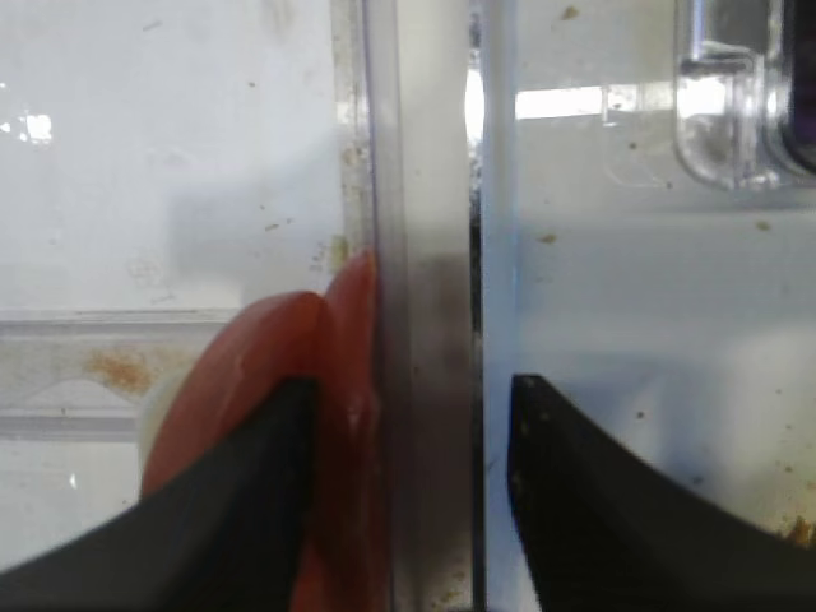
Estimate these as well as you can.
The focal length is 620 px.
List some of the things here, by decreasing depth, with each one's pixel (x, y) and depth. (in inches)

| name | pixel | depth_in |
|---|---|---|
| clear plastic container | [168, 167] | 6.6 |
| clear plastic container | [745, 72] | 4.0 |

